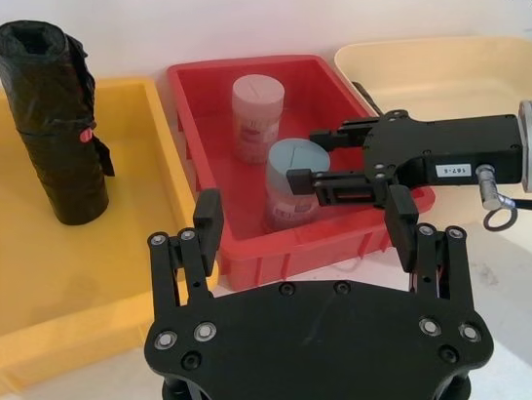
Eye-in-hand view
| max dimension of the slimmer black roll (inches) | 6.4 |
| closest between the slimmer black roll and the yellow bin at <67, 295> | slimmer black roll |
